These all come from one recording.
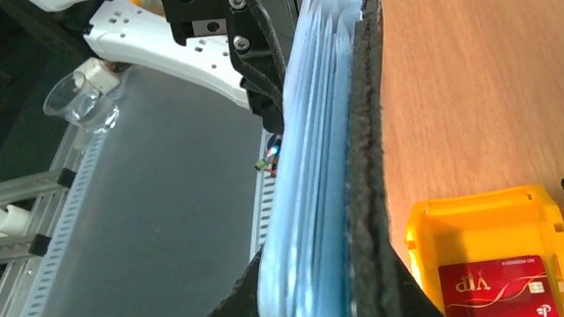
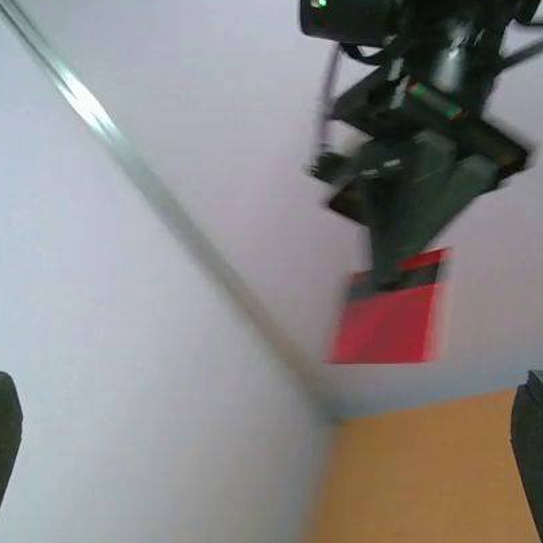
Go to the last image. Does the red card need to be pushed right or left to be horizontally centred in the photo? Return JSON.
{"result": "left"}
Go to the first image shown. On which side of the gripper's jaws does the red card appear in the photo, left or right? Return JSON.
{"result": "right"}
